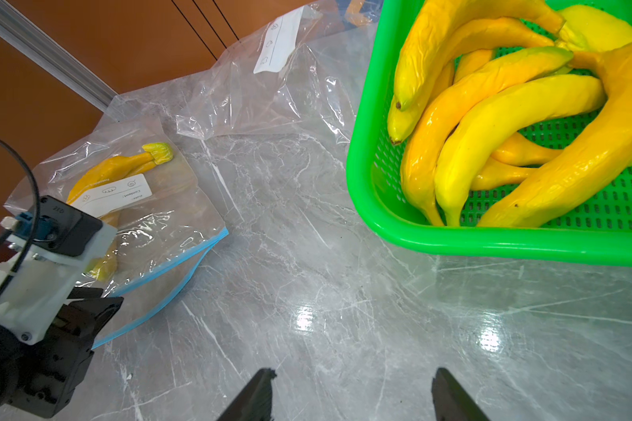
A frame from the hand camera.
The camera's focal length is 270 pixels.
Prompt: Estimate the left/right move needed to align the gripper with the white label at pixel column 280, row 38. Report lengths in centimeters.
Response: I'd say 9.3 cm left.

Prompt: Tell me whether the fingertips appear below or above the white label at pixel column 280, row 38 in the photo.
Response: In the photo, the fingertips are below the white label at pixel column 280, row 38.

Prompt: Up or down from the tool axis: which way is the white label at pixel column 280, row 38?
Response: It's up.

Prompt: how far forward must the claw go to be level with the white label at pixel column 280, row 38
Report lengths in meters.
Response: Approximately 0.332 m.

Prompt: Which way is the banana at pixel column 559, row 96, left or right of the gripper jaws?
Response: The answer is right.

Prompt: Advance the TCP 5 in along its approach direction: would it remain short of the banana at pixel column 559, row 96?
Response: Yep.

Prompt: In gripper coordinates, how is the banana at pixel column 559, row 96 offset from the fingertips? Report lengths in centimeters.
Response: It's 16.1 cm right, 8.4 cm up and 17.0 cm forward.

